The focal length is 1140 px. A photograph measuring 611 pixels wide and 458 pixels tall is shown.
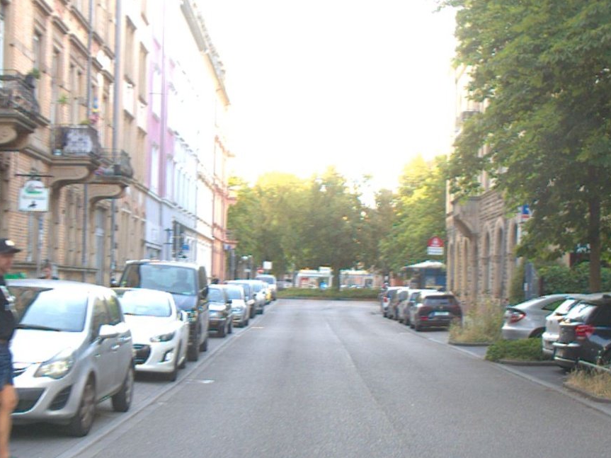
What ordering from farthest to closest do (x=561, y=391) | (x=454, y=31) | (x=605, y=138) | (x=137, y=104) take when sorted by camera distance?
(x=137, y=104) → (x=454, y=31) → (x=605, y=138) → (x=561, y=391)

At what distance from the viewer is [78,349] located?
11077 millimetres

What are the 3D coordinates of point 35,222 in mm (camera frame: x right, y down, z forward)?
(-7090, -175, 29596)

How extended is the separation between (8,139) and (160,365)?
721 cm

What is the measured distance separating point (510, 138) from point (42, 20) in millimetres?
12783

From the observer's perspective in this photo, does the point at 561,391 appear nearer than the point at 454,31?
Yes

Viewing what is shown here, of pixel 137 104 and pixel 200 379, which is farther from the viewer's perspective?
pixel 137 104

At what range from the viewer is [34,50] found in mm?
28480

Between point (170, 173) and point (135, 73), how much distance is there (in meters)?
12.9

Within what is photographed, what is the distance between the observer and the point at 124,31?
137 feet

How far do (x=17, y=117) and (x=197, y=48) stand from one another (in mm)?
48840

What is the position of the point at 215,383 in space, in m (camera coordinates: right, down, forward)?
(-1.46, 2.41, 18.59)

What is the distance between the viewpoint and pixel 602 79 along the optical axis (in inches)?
751

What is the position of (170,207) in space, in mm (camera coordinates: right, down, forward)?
(-6729, -1064, 56905)

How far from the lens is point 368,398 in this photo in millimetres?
16358

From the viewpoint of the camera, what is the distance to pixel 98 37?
3663 cm

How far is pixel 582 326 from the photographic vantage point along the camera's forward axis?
65.7ft

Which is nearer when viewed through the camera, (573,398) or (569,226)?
(573,398)

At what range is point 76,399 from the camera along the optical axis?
10.9m

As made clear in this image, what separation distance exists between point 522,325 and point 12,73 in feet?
44.4

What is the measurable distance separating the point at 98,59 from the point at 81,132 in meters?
6.53

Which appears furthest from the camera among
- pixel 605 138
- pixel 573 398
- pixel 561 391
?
pixel 605 138

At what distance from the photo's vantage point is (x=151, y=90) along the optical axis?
164ft
